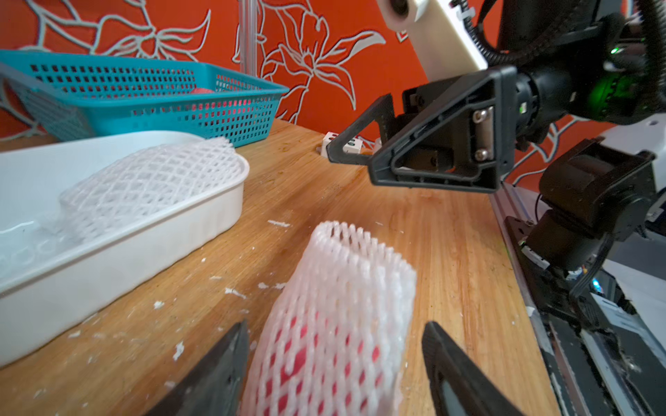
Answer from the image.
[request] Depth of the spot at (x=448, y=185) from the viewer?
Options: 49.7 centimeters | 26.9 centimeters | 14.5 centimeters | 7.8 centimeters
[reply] 14.5 centimeters
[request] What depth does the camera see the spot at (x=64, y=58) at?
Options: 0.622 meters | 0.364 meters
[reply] 0.364 meters
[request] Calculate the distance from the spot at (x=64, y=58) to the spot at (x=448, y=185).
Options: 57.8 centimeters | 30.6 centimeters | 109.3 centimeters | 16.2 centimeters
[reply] 57.8 centimeters
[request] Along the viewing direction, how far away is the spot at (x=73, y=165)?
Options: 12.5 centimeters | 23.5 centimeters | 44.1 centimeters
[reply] 23.5 centimeters
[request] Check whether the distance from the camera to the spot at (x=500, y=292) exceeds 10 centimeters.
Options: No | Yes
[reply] Yes
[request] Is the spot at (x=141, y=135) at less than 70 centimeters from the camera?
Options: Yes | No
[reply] Yes
